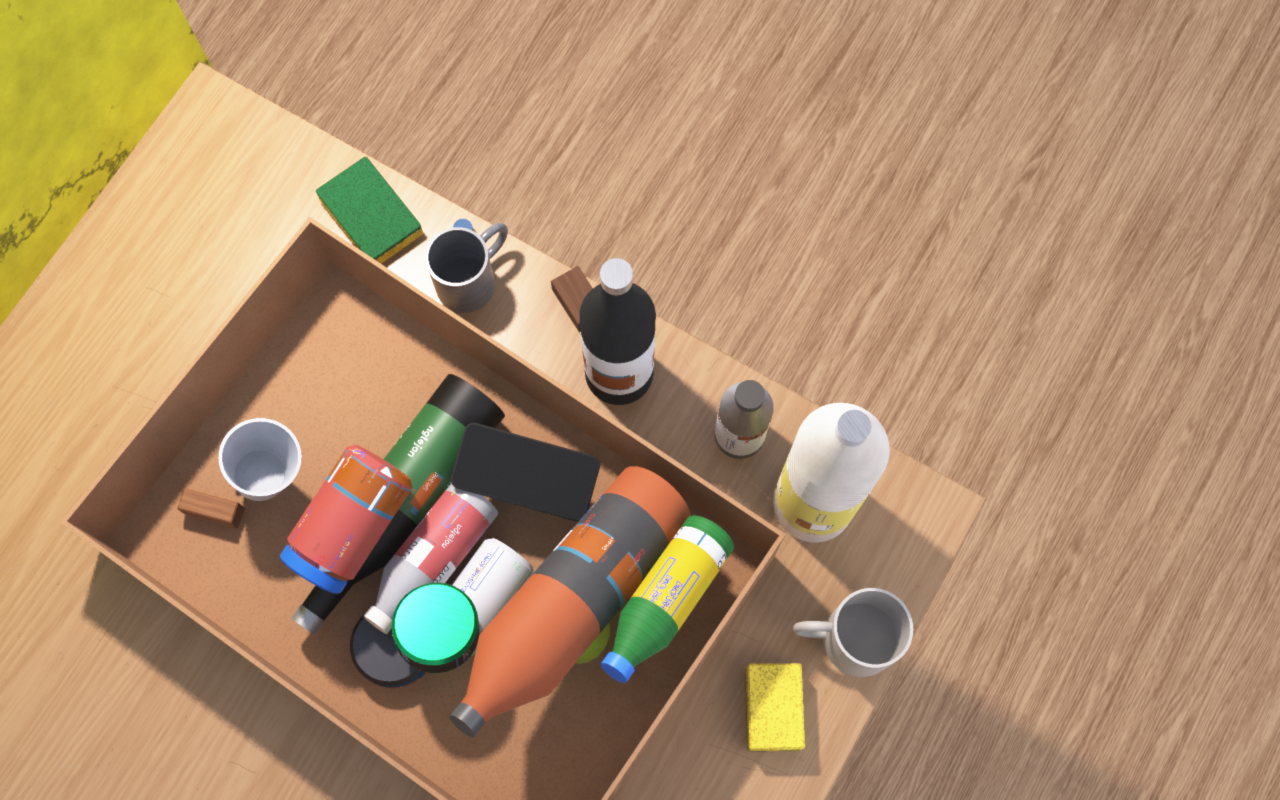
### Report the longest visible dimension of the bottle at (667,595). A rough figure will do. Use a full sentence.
Taking its longest dimension, the bottle at (667,595) measures about 0.2 metres.

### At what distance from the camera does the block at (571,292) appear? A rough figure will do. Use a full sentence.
As far as I can tell, the block at (571,292) is 1.7 metres from the camera.

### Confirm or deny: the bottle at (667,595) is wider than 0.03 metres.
Yes.

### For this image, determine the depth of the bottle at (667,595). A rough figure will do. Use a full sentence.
Looking through the camera, the bottle at (667,595) is about 1.4 metres away.

